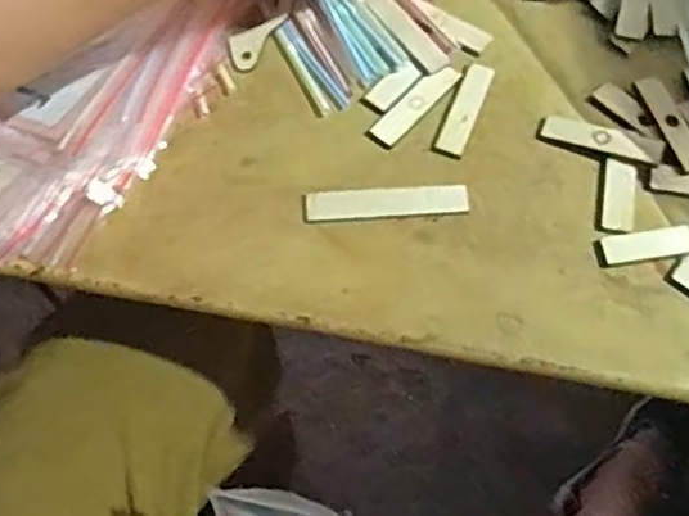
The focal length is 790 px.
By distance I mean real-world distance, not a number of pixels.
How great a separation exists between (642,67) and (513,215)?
11.5cm

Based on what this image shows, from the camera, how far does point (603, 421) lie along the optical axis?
3.332ft

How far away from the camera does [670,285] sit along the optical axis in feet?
1.208

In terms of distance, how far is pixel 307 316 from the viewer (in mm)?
368

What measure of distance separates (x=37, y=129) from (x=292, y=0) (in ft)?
0.499

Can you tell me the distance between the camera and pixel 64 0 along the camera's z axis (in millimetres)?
324

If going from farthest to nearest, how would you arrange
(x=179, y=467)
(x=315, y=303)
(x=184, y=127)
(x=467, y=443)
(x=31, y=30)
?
(x=467, y=443) → (x=179, y=467) → (x=184, y=127) → (x=315, y=303) → (x=31, y=30)

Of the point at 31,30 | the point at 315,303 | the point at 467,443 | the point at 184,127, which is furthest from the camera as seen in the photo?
the point at 467,443

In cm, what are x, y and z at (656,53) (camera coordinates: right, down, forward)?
(16.9, -11.1, 42.2)

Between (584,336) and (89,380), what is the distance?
257mm

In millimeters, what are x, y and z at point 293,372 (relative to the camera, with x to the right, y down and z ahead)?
(-72, 164, 1130)

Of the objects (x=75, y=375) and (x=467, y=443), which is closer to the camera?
(x=75, y=375)

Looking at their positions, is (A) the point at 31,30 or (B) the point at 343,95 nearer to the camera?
(A) the point at 31,30

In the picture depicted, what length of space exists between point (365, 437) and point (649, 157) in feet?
2.548

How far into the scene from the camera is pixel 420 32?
43.1cm

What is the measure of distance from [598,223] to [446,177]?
78 mm

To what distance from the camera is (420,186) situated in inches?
15.53

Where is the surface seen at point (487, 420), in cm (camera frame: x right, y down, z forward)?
(19.5, 22.1, 106.8)

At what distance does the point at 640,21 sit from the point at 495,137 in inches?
4.27

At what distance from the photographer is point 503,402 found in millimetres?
1073

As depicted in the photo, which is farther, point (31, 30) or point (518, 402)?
point (518, 402)

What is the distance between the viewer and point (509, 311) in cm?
36.4

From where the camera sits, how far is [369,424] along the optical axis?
1101mm
